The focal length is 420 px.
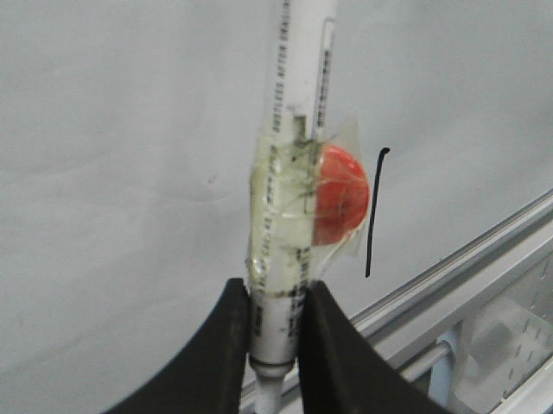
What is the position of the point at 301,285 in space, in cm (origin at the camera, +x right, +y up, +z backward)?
(0.5, -2.1, -9.4)

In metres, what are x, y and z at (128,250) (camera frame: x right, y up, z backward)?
(-0.049, -0.020, -0.141)

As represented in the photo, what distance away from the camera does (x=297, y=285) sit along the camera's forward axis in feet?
0.307

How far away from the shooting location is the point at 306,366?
0.321 ft

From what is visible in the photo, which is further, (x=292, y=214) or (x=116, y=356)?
(x=116, y=356)

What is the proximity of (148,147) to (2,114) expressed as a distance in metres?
0.038

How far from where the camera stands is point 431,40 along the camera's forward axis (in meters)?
0.186

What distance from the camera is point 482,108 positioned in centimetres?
23.5

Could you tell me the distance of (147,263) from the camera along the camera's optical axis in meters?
0.147

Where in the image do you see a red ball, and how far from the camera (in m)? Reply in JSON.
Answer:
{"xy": [341, 194], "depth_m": 0.100}

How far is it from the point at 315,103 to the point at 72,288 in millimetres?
101

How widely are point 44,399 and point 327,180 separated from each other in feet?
0.418

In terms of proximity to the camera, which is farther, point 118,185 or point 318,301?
point 118,185

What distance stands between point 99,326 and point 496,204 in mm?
260

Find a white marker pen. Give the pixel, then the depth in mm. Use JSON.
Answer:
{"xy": [290, 172], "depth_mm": 87}

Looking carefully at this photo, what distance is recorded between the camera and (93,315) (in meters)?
0.144

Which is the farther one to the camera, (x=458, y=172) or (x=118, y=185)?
(x=458, y=172)

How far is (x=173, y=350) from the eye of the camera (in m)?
0.171

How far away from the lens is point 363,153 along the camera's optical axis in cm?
19.4
